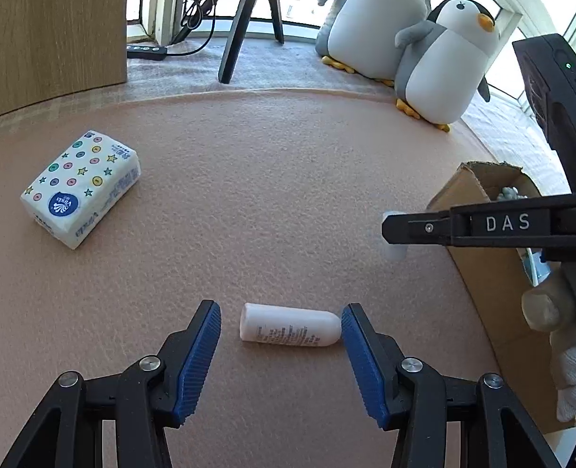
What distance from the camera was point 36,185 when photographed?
0.133m

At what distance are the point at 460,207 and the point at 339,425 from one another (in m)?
0.133

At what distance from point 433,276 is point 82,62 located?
399mm

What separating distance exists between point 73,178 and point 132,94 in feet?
0.498

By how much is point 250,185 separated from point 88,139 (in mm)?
129

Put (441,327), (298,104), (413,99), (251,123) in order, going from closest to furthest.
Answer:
1. (441,327)
2. (251,123)
3. (298,104)
4. (413,99)

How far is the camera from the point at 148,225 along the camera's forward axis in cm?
17.5

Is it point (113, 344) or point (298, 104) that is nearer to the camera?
point (113, 344)

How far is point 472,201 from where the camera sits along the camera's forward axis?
20.4 cm

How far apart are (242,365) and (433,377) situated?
106 mm

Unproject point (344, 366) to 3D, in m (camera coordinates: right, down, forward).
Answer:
(0.034, 0.080, 0.160)

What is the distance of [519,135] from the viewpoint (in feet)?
2.117

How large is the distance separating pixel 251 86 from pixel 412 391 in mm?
330

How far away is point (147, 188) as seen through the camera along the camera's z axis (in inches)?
7.45

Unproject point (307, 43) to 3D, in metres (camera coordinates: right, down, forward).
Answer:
(0.037, -0.340, 0.438)

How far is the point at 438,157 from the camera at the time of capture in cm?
33.2

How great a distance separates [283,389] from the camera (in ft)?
0.473

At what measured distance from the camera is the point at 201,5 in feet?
0.915

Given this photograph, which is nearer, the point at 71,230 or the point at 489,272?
the point at 71,230

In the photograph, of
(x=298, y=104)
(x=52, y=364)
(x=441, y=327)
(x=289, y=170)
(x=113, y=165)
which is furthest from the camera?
(x=298, y=104)

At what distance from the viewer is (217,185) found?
20.8 centimetres

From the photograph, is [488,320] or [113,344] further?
[488,320]

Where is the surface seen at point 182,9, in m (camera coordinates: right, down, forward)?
(-0.137, -0.297, 0.280)
